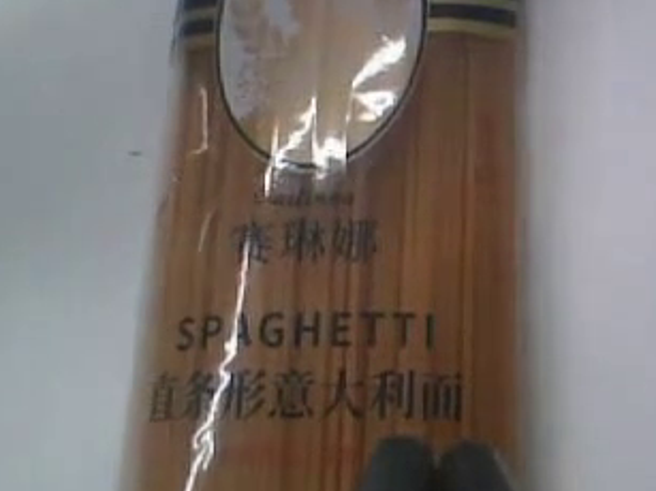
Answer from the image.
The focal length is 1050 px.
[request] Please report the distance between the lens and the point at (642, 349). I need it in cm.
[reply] I'd estimate 23.3 centimetres.
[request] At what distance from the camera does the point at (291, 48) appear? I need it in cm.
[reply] About 24.9 centimetres from the camera.
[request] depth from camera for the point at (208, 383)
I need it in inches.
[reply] Estimated at 9.2 inches.
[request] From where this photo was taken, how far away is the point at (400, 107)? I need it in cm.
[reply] Estimated at 24.0 centimetres.
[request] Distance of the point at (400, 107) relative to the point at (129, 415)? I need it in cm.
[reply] Around 9.5 centimetres.
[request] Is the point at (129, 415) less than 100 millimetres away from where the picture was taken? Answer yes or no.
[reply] No
